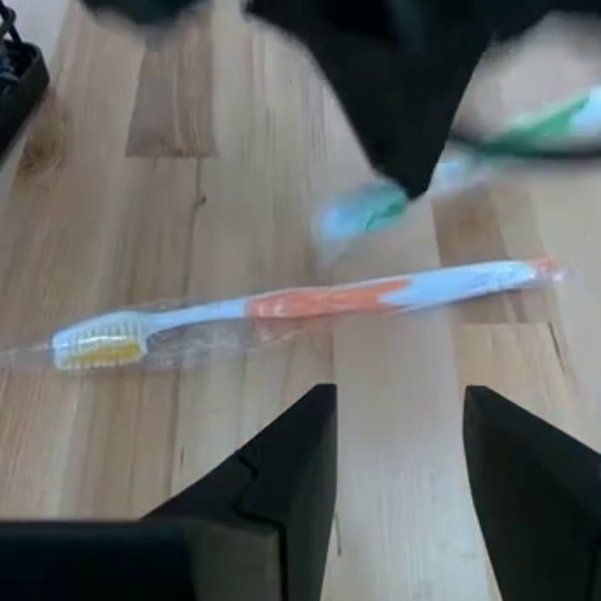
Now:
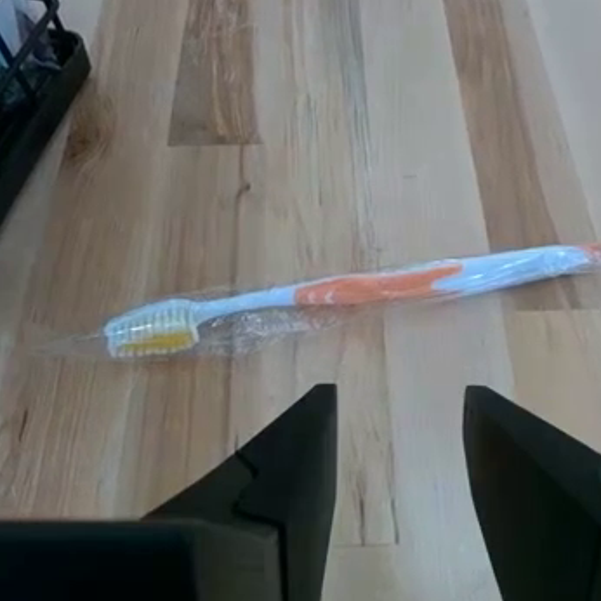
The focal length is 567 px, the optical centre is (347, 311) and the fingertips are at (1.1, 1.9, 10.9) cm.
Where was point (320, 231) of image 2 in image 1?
[273, 245]
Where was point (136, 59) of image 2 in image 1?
[97, 72]
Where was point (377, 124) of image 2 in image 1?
[334, 138]
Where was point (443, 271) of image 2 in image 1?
[393, 285]
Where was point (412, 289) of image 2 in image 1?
[362, 302]
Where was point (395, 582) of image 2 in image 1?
[337, 593]
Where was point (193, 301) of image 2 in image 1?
[143, 313]
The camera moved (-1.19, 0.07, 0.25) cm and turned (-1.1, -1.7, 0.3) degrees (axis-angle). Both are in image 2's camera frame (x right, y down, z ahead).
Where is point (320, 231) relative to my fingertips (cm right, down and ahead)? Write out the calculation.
In image 1: (273, 245)
Lens distortion: small
Corrected for the turn = (273, 245) rotated by (1.1, 1.7, -0.3) degrees = (290, 235)
Disparity in x = 290 - 320 = -30 px
Pixels from centre = 290 - 347 = -57 px
Depth = (focal length × move right - pixels from centre × move ahead) / disparity = (567 × (-1.19) - (-57) × 0.25) / (-30) = (-674.73 - (-14.25)) / (-30) = -660.48 / (-30) = 22.0 cm
Right of the camera = (x - centre x) × depth / focal length = (320 - 347) × 22.0 / 567 = -1.0 cm
Down from the camera = (y - centre y) × depth / focal length = (231 - 311) × 22.0 / 567 = -3.1 cm
From the fingertips = (right, down, depth) - fingertips = (-1.0, -3.1, 22.0) - (1.1, 1.9, 10.9) = (-2.1, -5.0, 11.1) cm
Between the fingers? no
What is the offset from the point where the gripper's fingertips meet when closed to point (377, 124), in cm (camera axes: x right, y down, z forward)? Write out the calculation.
In image 1: (334, 138)
Lens distortion: small
Corrected for the turn = (334, 138) rotated by (1.1, 1.7, -0.3) degrees = (350, 126)
Disparity in x = 350 - 377 = -27 px
Pixels from centre = 350 - 347 = 3 px
Depth = (focal length × move right - pixels from centre × move ahead) / disparity = (567 × (-1.19) - 3 × 0.25) / (-27) = (-674.73 - 0.75) / (-27) = -675.48 / (-27) = 25.0 cm
Right of the camera = (x - centre x) × depth / focal length = (377 - 347) × 25.0 / 567 = 1.3 cm
Down from the camera = (y - centre y) × depth / focal length = (124 - 311) × 25.0 / 567 = -8.2 cm
From the fingertips = (right, down, depth) - fingertips = (1.3, -8.2, 25.0) - (1.1, 1.9, 10.9) = (0.2, -10.1, 14.1) cm
Between the fingers? no
